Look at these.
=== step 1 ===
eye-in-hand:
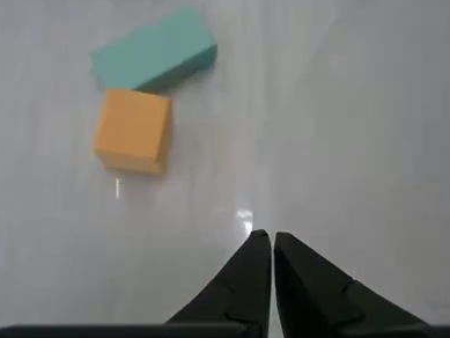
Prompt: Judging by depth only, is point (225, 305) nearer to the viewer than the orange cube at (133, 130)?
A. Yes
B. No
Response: A. Yes

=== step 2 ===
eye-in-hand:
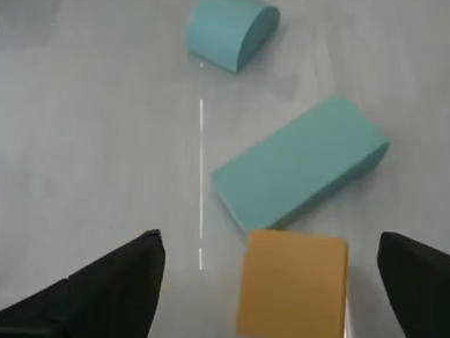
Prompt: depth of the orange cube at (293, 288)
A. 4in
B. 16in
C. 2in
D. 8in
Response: A. 4in

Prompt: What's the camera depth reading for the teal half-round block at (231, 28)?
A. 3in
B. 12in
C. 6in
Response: C. 6in

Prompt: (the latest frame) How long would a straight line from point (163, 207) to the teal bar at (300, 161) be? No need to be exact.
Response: 2in

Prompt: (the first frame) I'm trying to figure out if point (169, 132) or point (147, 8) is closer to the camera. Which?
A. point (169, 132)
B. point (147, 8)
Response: A. point (169, 132)

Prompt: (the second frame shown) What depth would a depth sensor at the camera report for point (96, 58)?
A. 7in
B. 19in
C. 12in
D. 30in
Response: A. 7in

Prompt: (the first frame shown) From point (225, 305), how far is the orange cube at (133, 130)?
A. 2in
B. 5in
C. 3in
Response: B. 5in

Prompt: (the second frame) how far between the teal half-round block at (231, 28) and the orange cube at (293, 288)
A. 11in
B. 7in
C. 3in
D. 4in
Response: D. 4in

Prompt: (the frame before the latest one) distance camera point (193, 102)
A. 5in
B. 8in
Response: B. 8in

